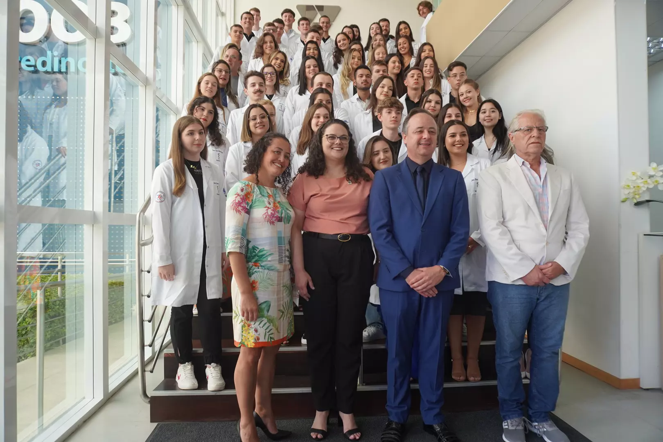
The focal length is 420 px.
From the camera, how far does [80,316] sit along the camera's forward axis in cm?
281

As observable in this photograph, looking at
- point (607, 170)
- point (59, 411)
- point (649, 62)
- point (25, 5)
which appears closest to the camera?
point (25, 5)

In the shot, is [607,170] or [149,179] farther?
[149,179]

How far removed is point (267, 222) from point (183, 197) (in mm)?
794

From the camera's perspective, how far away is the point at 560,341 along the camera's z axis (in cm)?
237

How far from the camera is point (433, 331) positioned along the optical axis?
2.29 m

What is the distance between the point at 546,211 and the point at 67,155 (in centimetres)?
292

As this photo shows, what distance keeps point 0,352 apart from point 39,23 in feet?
5.61

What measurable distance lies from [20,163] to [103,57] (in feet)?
3.98

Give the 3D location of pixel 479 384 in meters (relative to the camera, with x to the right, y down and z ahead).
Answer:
(0.95, 1.05, 2.72)

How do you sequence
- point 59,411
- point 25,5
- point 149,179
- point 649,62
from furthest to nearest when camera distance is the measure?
point 649,62, point 149,179, point 59,411, point 25,5

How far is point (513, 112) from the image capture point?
5180 mm

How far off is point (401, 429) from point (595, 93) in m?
3.07

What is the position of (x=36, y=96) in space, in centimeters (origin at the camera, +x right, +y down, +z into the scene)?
(-159, -67, 230)

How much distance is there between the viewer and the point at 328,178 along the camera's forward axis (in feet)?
7.71

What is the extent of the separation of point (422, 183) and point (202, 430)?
189 cm

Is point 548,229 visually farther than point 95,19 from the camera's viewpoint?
No

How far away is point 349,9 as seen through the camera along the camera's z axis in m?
10.2

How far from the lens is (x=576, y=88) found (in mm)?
3764

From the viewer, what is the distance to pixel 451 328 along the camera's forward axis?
2824 millimetres

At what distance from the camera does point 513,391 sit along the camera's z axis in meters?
2.39

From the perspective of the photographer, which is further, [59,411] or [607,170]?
[607,170]

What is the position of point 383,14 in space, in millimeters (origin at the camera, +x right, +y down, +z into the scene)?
(1262, -5004, 10273)
